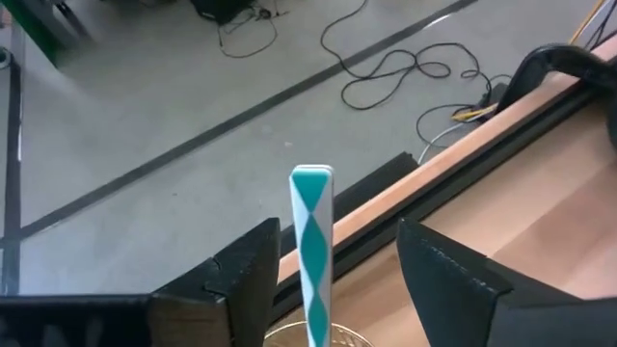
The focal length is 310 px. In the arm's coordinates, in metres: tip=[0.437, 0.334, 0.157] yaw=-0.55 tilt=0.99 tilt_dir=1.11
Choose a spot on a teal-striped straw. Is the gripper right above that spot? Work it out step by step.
Teal-striped straw: at (310, 242)
Going straight down, the gripper lands at: (341, 237)
Offset right in the image: about -0.011 m
Offset up in the image: about -0.001 m
Image right, in the arm's axes = (cos(yaw), sin(yaw)) = (cos(-0.55), sin(-0.55)) = (0.853, -0.523)
Image up, in the arm's axes = (-sin(yaw), cos(yaw)) = (0.523, 0.853)
Move = offset right * image right + offset up * image up = -0.011 * (0.853, -0.523) + (-0.001) * (0.523, 0.853) = (-0.010, 0.005) m
New position = tip + move = (0.437, 0.334) + (-0.010, 0.005) = (0.427, 0.339) m
Length of the move = sqrt((-0.010)^2 + 0.005^2) = 0.011 m
Lined up (within 0.02 m)? 0.011 < 0.02, so yes
